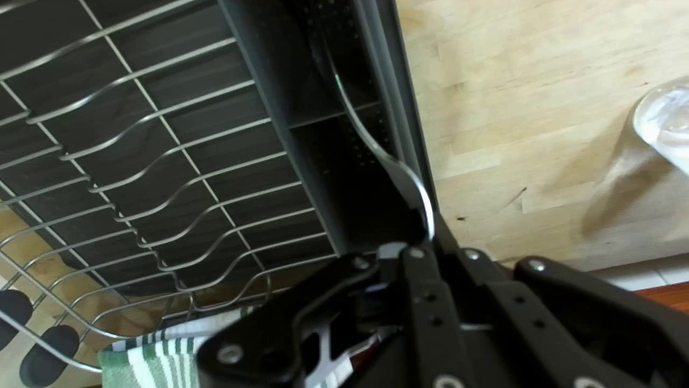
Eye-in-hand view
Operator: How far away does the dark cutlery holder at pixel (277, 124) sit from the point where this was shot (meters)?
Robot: 0.183 meters
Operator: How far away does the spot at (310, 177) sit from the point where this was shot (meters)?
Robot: 0.210 meters
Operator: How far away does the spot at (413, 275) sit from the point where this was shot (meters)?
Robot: 0.111 meters
